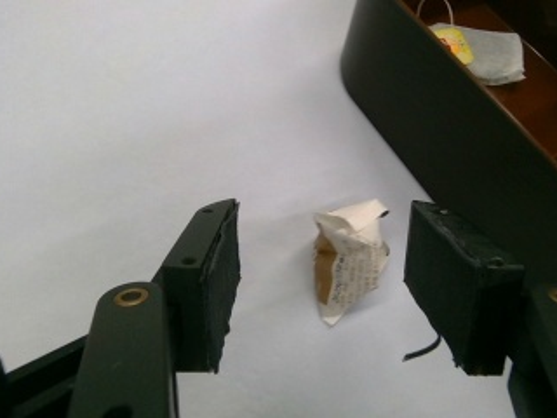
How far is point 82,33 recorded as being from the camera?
0.676 ft

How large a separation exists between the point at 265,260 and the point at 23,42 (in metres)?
0.172

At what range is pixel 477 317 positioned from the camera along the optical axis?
69 mm

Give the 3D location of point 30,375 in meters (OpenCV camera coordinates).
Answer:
(-0.040, 0.027, 0.061)

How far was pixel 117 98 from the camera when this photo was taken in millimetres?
191

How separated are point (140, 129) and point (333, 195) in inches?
3.86

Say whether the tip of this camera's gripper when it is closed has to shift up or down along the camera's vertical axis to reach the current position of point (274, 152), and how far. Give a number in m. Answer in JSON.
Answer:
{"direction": "up", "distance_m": 0.035}

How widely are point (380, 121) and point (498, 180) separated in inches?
2.64

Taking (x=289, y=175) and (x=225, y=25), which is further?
(x=225, y=25)

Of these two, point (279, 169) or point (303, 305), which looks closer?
point (303, 305)

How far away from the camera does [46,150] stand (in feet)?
0.578

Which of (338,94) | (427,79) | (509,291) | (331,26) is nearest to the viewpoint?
(509,291)

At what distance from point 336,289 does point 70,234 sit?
0.371 ft

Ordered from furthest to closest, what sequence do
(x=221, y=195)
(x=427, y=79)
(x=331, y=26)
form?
(x=331, y=26)
(x=221, y=195)
(x=427, y=79)

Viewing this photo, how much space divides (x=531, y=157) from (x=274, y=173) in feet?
0.340

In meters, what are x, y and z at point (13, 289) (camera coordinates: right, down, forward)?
(-0.104, 0.032, 0.150)

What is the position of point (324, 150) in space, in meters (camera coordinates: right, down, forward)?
(0.023, -0.029, 0.187)

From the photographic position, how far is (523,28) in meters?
0.224

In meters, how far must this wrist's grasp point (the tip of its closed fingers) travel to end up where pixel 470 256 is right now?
0.049

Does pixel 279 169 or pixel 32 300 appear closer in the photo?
pixel 32 300

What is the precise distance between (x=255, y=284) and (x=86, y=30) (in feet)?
0.548

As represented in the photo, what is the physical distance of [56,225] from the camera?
0.532 feet

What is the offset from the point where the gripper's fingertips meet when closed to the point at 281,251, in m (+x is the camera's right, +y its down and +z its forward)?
(-0.012, 0.011, 0.051)

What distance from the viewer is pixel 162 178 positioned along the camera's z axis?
175 millimetres

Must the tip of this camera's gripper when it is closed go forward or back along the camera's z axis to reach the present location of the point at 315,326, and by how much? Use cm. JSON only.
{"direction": "forward", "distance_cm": 3.9}

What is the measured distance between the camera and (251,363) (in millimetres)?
145

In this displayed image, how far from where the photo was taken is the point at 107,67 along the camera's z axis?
0.651ft
